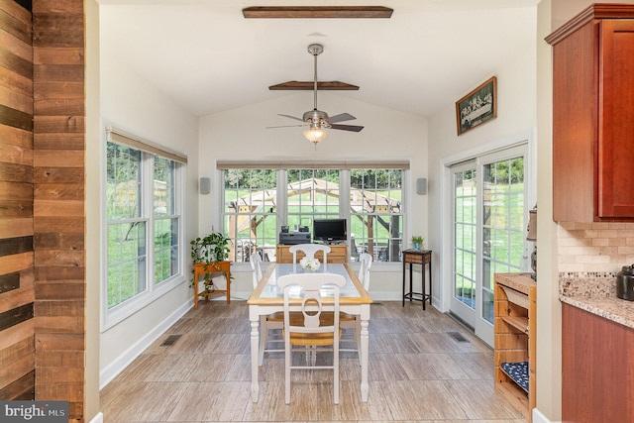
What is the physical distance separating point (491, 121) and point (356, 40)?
4.99 feet

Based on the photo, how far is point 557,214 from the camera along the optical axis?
195 centimetres

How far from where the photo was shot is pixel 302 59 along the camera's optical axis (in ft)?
12.0

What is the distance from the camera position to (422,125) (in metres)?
5.09

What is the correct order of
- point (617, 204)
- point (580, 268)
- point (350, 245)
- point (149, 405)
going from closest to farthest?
1. point (617, 204)
2. point (580, 268)
3. point (149, 405)
4. point (350, 245)

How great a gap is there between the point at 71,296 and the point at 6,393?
538 millimetres

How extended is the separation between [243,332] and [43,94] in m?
2.80

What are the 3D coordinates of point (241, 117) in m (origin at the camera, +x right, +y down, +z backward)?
(-1.11, -1.38, -5.07)

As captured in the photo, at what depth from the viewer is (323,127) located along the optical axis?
3373 millimetres

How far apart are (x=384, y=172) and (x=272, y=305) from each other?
132 inches

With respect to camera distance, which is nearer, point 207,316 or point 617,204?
point 617,204

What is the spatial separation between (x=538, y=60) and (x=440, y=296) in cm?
322

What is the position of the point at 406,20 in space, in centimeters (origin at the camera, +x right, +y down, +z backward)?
(70, -150, -270)

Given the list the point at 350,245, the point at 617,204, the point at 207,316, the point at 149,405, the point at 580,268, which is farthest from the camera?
the point at 350,245

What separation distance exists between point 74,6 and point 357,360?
322 centimetres

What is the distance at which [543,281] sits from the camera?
206 cm

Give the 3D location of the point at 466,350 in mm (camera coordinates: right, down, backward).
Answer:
(1438, 1338, -3326)

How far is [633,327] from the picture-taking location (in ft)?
5.03

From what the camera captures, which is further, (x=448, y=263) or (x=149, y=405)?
(x=448, y=263)

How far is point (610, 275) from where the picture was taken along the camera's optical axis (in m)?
1.99

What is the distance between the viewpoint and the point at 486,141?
3432 mm

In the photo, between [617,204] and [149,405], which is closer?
[617,204]

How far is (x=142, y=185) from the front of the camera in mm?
3611
